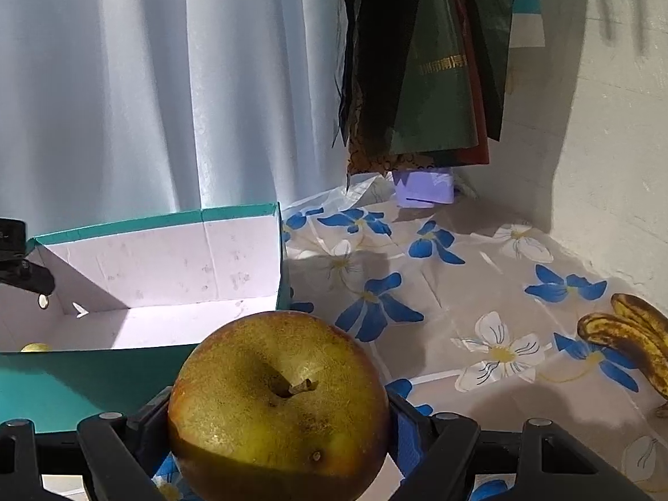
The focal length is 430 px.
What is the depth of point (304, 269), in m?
0.508
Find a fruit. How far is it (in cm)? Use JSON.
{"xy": [279, 409], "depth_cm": 10.0}
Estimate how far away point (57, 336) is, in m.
0.447
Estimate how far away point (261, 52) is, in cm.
50.9
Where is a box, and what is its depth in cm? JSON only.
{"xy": [143, 289], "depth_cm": 46.5}
